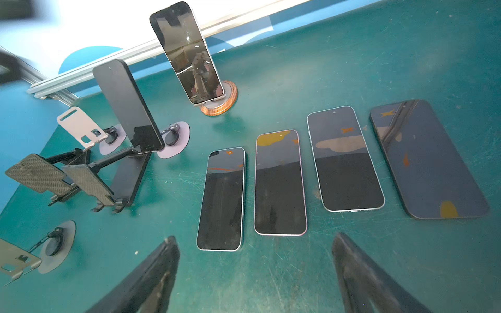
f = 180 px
> i want the light-edged phone near (190, 54) where the round wooden phone stand near (220, 104) is. how far left/right, up/down and forward/back in camera terms?
right 3.9 centimetres / down 6.3 centimetres / forward 7.5 centimetres
> Answer with one object name: which is farther from the gripper's fingertips, the dark phone near (127, 108) or the largest?
the dark phone
